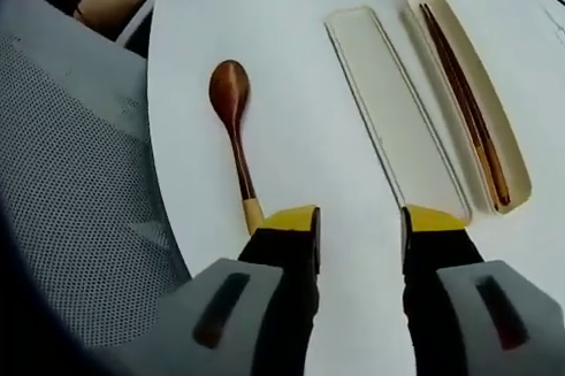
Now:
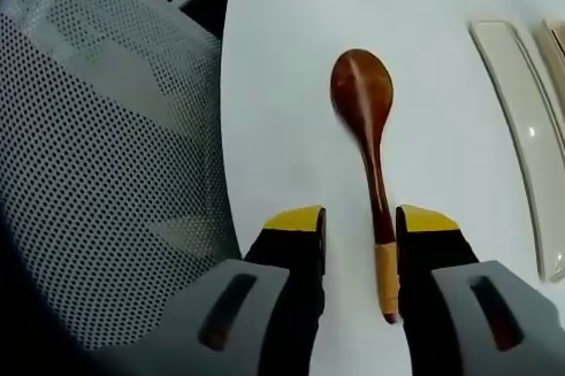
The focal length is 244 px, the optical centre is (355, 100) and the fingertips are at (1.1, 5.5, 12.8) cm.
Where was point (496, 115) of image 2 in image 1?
[345, 96]
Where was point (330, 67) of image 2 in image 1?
[211, 78]
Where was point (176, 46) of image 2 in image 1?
[122, 77]
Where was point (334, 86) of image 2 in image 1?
[210, 93]
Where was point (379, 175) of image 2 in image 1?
[240, 151]
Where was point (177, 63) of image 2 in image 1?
[123, 91]
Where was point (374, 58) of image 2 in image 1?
[237, 65]
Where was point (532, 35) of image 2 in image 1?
[398, 13]
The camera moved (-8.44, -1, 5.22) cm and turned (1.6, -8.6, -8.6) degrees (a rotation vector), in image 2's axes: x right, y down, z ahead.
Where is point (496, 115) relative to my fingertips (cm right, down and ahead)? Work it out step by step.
In image 1: (345, 96)
Lens distortion: too large to triangulate
Depth by eye ≈ 16.2 cm
Right of the camera ≈ 10.6 cm
Down from the camera ≈ 1.2 cm
Offset = (right, down, depth) - fingertips = (10.6, 1.2, 16.2) - (1.1, 5.5, 12.8) = (9.5, -4.3, 3.4) cm
Between the fingers? no
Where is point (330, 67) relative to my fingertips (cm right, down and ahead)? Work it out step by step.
In image 1: (211, 78)
Lens distortion: too large to triangulate
Depth by eye ≈ 17.5 cm
Right of the camera = (x - centre x) · depth / focal length = (330 - 355) · 17.5 / 244 = -1.8 cm
Down from the camera = (y - centre y) · depth / focal length = (67 - 100) · 17.5 / 244 = -2.4 cm
Offset = (right, down, depth) - fingertips = (-1.8, -2.4, 17.5) - (1.1, 5.5, 12.8) = (-2.9, -7.9, 4.7) cm
Between the fingers? no
